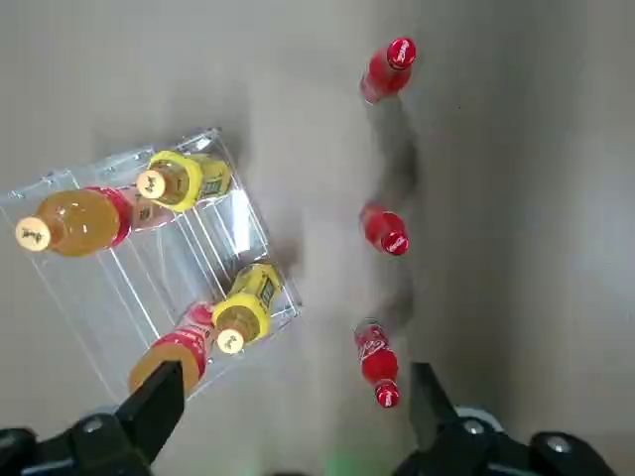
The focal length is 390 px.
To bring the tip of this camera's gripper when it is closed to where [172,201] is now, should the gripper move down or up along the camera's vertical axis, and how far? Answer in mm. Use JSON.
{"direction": "up", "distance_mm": 96}

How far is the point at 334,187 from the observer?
0.60 metres

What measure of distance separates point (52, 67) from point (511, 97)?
680 millimetres

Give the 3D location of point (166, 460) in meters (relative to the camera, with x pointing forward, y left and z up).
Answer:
(0.702, 0.281, -0.400)

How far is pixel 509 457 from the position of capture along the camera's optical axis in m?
0.09

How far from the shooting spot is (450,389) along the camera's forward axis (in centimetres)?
66.5

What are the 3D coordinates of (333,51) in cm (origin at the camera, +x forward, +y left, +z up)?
(55.5, -2.1, 27.9)

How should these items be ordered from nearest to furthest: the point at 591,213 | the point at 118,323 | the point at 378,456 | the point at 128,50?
1. the point at 128,50
2. the point at 591,213
3. the point at 118,323
4. the point at 378,456

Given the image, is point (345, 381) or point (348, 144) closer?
point (348, 144)

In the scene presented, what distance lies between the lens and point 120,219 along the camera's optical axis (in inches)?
15.22

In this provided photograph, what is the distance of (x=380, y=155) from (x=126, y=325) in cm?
50.4

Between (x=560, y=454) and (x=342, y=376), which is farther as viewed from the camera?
(x=342, y=376)

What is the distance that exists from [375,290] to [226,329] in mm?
291

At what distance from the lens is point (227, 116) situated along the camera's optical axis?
1.887 ft

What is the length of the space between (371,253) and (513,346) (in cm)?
29.4

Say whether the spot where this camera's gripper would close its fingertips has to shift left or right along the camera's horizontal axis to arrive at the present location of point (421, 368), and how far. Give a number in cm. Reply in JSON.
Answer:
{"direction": "right", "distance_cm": 4.2}

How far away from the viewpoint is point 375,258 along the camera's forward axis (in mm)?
618

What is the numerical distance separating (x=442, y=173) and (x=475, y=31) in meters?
0.20

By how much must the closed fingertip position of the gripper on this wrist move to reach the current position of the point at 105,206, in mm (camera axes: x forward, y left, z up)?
(213, 198, 86)

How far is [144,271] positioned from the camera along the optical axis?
626mm

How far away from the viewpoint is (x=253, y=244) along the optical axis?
0.61m

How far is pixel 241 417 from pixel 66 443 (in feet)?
2.13

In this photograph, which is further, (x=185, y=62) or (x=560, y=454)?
(x=185, y=62)

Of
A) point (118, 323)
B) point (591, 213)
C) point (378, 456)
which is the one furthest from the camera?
point (378, 456)

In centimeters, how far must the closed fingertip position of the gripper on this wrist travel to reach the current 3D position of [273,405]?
57.4

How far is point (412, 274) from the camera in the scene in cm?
62.3

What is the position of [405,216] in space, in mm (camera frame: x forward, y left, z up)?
(604, -135, 42)
